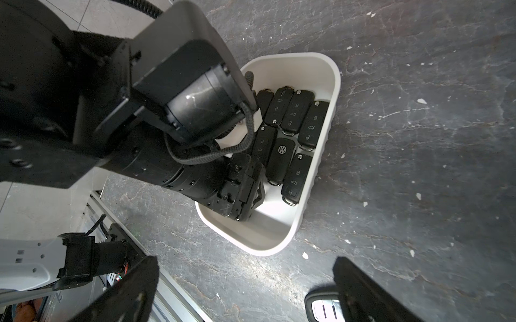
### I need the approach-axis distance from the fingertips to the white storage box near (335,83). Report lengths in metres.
0.158 metres more.

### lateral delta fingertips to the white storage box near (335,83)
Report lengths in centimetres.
9.7 centimetres to the right, more or less.

